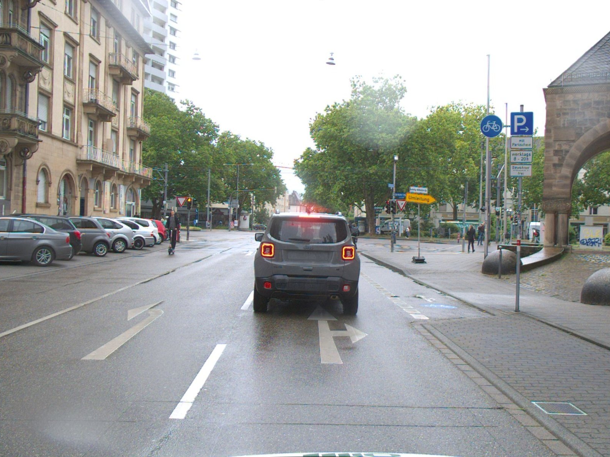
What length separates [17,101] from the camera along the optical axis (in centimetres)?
3051

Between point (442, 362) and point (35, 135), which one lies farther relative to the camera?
point (35, 135)

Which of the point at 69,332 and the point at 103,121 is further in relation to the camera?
the point at 103,121

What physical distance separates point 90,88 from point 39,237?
2513 centimetres

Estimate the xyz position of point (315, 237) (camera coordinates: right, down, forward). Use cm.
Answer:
(18, 15, 990)

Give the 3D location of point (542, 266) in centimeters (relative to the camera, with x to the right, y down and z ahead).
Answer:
(788, 119, 2025)

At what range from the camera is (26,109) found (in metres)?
31.4

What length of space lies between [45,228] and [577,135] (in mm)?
19718

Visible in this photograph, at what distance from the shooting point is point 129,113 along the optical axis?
50420mm

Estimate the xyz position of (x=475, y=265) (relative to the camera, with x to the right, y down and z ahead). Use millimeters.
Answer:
(6320, 1316, 22659)

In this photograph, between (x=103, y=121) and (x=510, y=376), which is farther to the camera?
(x=103, y=121)

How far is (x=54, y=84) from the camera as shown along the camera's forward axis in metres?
35.1

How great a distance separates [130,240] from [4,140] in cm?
710

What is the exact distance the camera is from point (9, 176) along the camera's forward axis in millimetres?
30081

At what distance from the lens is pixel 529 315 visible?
35.1 feet

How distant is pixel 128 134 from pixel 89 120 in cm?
842

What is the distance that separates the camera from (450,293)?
14677mm

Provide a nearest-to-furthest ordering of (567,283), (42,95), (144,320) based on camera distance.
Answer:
(144,320)
(567,283)
(42,95)

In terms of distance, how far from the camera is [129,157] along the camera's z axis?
1998 inches

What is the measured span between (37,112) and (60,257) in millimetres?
16305

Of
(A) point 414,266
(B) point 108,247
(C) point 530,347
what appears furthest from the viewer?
(B) point 108,247

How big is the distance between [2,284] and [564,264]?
55.3 feet

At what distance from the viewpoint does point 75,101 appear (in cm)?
3859
